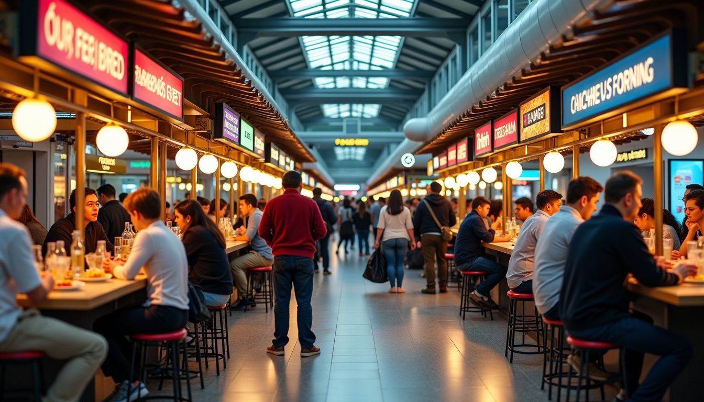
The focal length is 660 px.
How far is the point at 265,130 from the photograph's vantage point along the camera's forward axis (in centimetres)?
1202

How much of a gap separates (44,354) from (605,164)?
464 centimetres

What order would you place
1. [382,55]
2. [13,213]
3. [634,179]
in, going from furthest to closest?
[382,55] > [634,179] > [13,213]

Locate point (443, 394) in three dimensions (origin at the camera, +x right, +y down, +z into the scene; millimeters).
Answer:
(668, 1414, 4820)

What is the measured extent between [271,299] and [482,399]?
181 inches

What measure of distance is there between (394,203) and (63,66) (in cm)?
694

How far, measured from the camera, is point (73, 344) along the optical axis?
3535 millimetres

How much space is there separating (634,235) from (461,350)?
2.74 meters

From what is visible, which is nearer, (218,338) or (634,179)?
(634,179)

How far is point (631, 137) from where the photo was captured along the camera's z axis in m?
9.05

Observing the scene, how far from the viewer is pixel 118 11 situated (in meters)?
4.41

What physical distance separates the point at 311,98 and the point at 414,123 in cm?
818

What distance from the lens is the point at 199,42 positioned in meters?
5.02

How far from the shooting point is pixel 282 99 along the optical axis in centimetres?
2458

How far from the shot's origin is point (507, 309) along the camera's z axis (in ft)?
27.9

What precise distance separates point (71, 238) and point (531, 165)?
689 inches

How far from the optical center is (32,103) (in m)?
3.98

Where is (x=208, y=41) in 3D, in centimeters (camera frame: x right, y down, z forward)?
(-108, -121, 499)

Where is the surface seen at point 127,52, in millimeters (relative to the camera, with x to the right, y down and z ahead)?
(-1649, -1091, 4848)

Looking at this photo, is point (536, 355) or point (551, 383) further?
point (536, 355)

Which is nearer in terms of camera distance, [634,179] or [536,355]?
[634,179]

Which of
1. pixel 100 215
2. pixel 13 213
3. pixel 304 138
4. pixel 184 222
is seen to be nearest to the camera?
pixel 13 213

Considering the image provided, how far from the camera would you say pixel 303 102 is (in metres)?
26.0
